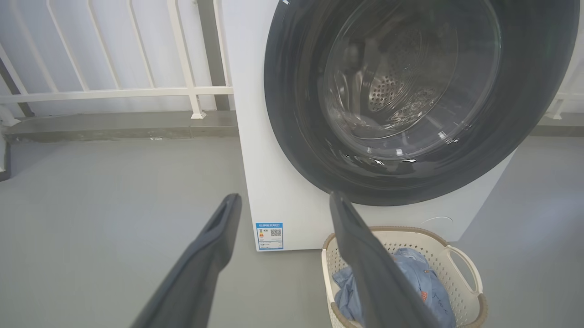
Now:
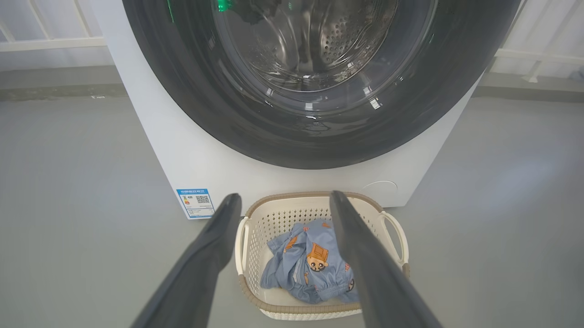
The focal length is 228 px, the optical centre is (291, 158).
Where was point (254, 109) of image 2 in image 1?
[340, 154]
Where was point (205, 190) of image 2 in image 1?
[280, 224]
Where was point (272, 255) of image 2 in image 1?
[338, 287]
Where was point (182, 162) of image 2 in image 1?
[266, 199]
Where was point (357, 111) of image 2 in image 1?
[424, 156]
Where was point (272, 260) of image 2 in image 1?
[341, 293]
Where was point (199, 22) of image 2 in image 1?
[309, 90]
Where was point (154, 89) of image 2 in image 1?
[261, 139]
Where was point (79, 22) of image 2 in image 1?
[147, 75]
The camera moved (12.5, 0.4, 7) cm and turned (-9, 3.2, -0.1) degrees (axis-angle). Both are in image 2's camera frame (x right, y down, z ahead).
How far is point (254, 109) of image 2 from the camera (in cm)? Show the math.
Same point in image 1: (340, 154)
Lens distortion: small
Corrected for the turn = (340, 154) rotated by (9, -3.2, 0.1) degrees = (327, 118)
Parallax in x = 327 - 254 = 73 px
Pixels from centre = 327 - 291 = 36 px
Depth = (focal length * move right - pixels from centre * move ahead) / parallax = (228 * 12.5 - 36 * 7) / 73 = (2850 - 252) / 73 = 2598 / 73 = 35.6 cm
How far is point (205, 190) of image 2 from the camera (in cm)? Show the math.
Same point in image 1: (280, 224)
Lens distortion: small
Corrected for the turn = (280, 224) rotated by (9, -3.2, 0.1) degrees = (268, 187)
Parallax in x = 268 - 205 = 63 px
Pixels from centre = 268 - 291 = -23 px
Depth = (focal length * move right - pixels from centre * move ahead) / parallax = (228 * 12.5 - (-23) * 7) / 63 = (2850 - (-161)) / 63 = 3011 / 63 = 47.8 cm
